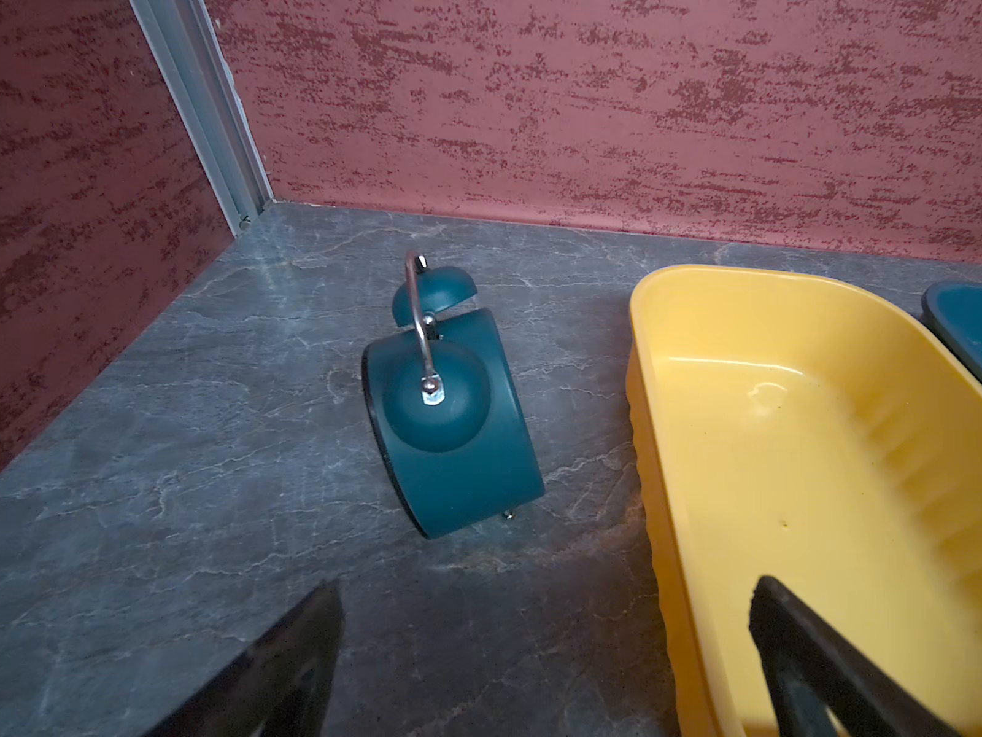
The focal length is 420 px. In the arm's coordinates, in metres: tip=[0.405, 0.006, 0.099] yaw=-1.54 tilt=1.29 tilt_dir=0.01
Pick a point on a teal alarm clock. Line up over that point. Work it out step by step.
Teal alarm clock: at (453, 415)
Where the gripper would land: (524, 698)
Gap right in the picture ≈ -0.028 m
Gap up in the picture ≈ 0.057 m
Picture right, in the arm's axes = (cos(yaw), sin(yaw)) = (cos(-1.54), sin(-1.54)) = (0.031, -1.000)
Picture up, in the arm's axes = (-sin(yaw), cos(yaw)) = (1.000, 0.031)
Move = gap right · picture right + gap up · picture up = -0.028 · (0.031, -1.000) + 0.057 · (1.000, 0.031) = (0.056, 0.030) m
Target = tip + move = (0.405, 0.006) + (0.056, 0.030) = (0.461, 0.036) m
Length of the move = √(0.056² + 0.030²) = 0.064 m
Lined up already (within 0.02 m)? 0.064 ≥ 0.02, so no
